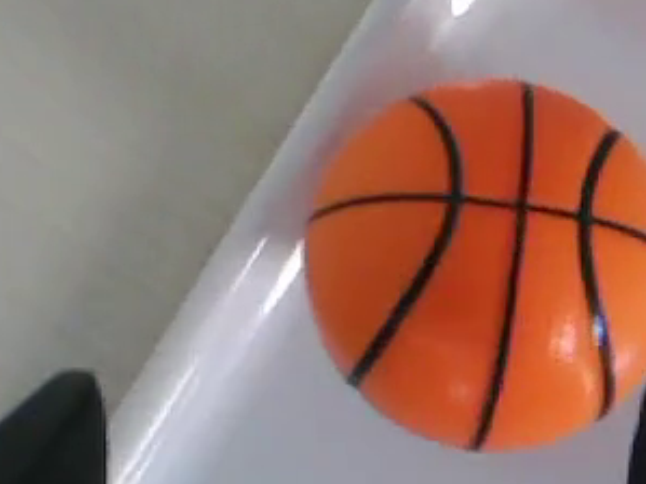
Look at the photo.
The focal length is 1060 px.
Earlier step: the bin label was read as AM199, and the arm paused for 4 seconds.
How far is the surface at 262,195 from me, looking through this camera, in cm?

around 20.6 centimeters

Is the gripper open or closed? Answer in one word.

Open

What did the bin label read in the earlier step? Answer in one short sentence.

The bin label read AM199.

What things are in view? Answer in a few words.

Toy basketball, shiny white surface, dark gripper tips

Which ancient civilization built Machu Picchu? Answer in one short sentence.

Machu Picchu was built by the Inca.

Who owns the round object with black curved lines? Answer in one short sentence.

The photo can't show who owns it.

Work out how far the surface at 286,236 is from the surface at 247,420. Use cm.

around 3.7 centimeters

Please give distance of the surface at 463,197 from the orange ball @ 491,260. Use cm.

around 1.0 centimeters

